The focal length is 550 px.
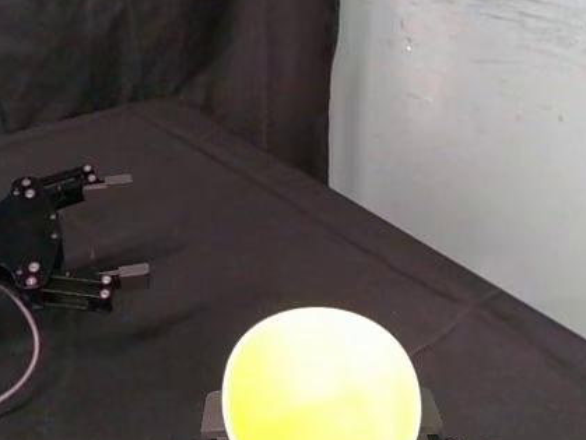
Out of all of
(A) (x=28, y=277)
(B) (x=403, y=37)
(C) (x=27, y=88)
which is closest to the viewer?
(A) (x=28, y=277)

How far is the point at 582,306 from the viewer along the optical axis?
70.3cm

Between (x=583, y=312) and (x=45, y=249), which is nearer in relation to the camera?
(x=45, y=249)

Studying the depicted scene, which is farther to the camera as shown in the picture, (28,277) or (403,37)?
(403,37)

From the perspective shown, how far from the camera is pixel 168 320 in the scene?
1.409ft

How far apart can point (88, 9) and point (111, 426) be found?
21.82 inches

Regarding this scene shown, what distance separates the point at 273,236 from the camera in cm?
52.7

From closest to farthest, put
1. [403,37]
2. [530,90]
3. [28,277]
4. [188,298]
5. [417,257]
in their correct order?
[28,277], [188,298], [417,257], [530,90], [403,37]

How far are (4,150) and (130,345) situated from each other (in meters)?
0.41

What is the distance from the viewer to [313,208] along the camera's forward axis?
56.9cm

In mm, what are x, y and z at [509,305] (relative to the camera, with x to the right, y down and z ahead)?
(175, 69, 444)

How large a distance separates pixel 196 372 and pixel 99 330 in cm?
9.0

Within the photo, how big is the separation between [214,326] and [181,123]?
1.305ft

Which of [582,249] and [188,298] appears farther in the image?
[582,249]

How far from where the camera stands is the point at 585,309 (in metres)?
0.70

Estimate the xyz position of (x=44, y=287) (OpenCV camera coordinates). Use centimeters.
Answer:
(-14.6, 4.0, 31.9)

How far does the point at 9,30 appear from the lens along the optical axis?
666 millimetres

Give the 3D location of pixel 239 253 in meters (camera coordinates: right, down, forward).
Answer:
(-0.049, 0.031, 0.506)

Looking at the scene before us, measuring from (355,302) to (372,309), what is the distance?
0.02 m

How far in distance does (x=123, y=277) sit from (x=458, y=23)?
1.895ft

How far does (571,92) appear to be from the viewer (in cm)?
63.0

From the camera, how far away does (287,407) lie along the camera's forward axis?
17.7 centimetres

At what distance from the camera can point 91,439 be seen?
1.112 feet
